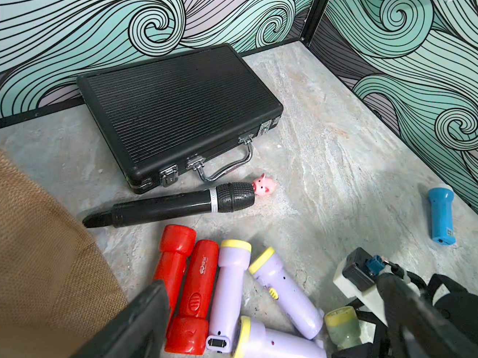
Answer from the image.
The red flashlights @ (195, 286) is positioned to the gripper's left.
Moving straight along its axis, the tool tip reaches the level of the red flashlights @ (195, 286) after 5.6 in.
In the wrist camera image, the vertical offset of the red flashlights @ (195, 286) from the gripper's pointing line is 8.0 in down.
